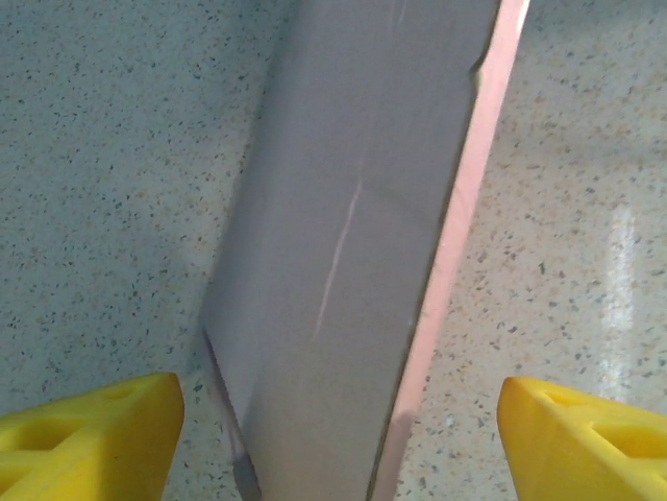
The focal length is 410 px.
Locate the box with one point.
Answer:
[354,231]

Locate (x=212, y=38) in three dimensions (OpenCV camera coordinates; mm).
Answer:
(-83, -144, 274)

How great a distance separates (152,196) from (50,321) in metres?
0.09

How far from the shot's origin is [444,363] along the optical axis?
0.639 ft

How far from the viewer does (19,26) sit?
0.31 meters

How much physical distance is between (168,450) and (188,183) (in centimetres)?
18.6

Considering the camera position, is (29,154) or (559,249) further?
(29,154)

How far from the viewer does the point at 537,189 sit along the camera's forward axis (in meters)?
0.21

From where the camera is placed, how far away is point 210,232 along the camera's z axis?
234 millimetres

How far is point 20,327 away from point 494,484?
0.27 m

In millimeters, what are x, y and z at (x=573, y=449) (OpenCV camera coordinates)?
(39, 32, 65)

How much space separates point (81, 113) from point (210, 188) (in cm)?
11.8

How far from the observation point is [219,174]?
244 millimetres

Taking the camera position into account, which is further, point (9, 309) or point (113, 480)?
point (9, 309)

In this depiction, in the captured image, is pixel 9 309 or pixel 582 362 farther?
pixel 9 309

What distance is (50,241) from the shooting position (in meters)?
0.25

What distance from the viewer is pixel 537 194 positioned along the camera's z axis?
0.21 m

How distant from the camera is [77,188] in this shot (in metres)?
0.26
